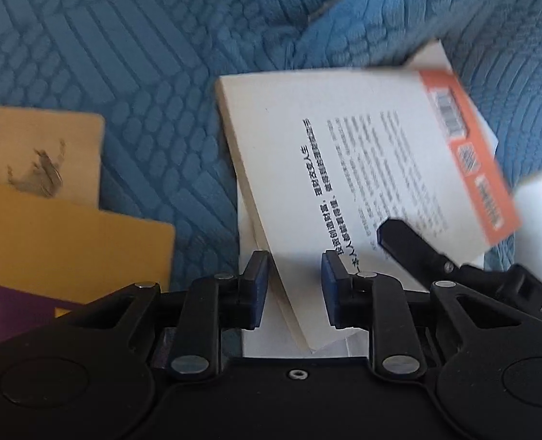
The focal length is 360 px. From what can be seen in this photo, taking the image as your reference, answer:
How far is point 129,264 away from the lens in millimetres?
126

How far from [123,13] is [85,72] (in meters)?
0.039

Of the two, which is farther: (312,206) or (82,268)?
(312,206)

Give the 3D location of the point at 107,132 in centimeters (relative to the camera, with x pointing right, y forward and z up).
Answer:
(-7.1, 14.1, 3.5)

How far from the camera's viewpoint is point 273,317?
0.174 meters

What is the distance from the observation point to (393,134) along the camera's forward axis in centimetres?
21.1

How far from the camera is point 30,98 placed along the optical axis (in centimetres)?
12.1

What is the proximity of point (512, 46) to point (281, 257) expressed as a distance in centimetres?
22.6

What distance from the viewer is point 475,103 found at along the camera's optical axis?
0.293 metres

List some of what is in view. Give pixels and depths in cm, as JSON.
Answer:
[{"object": "white sheet", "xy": [253, 236], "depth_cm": 17.5}, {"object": "blue cushion", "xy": [540, 38], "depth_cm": 18.0}]

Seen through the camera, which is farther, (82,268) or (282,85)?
(282,85)

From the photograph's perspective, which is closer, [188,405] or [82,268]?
[188,405]

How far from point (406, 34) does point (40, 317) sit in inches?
8.95

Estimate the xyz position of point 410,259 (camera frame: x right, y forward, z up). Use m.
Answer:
(0.070, 0.175, -0.021)

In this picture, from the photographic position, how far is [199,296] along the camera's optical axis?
94 millimetres

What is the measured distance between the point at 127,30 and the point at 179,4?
0.113 feet

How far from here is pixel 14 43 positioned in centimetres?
11.6

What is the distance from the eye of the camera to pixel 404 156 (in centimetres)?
21.3
